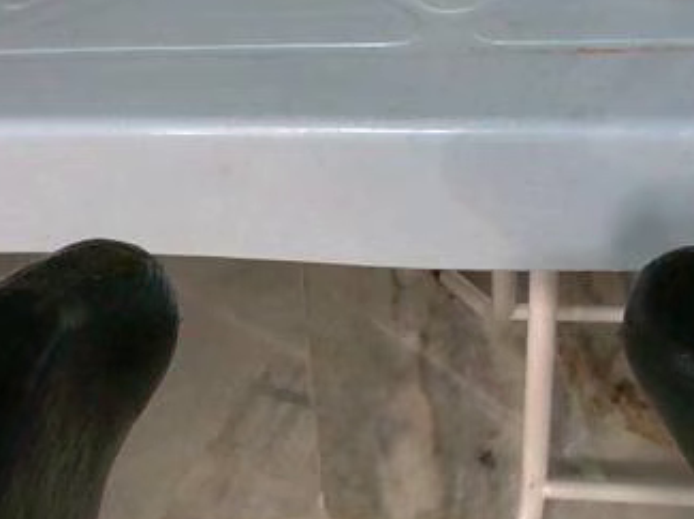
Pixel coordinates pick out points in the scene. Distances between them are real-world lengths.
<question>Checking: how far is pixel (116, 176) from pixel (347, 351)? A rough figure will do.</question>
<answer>89 cm</answer>
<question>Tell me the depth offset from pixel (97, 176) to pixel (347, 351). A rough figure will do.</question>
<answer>88 cm</answer>
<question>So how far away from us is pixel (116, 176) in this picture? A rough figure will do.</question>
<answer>21 cm</answer>
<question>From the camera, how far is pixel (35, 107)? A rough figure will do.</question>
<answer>22 cm</answer>
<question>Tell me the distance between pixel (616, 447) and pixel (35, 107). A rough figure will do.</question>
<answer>85 cm</answer>
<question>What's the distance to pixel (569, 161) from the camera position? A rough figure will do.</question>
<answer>19 cm</answer>
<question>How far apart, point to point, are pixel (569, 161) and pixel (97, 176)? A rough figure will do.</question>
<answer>11 cm</answer>
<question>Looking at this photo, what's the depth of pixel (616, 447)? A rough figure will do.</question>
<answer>94 cm</answer>
